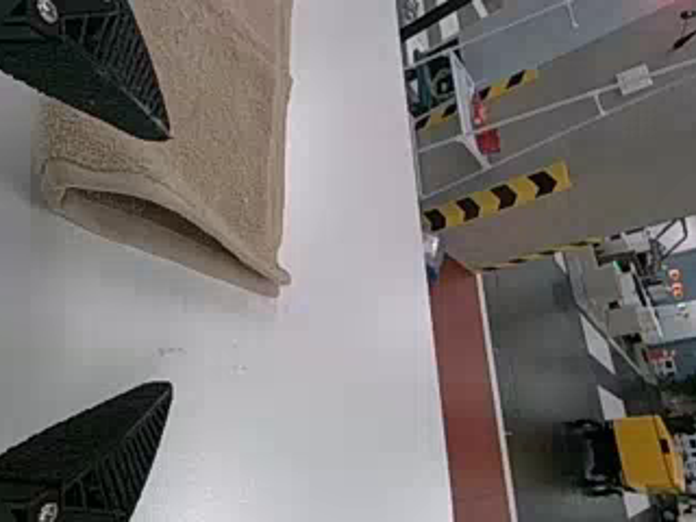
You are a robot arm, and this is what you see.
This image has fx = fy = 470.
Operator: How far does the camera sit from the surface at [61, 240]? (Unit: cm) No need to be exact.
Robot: 23
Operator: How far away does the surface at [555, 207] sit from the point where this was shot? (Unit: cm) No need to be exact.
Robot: 237
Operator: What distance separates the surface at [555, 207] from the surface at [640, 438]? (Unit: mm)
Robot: 2707
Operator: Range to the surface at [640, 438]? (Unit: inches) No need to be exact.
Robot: 153
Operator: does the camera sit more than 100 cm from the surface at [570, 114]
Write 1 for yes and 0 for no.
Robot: 1
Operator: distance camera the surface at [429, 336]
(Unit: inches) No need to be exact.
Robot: 20
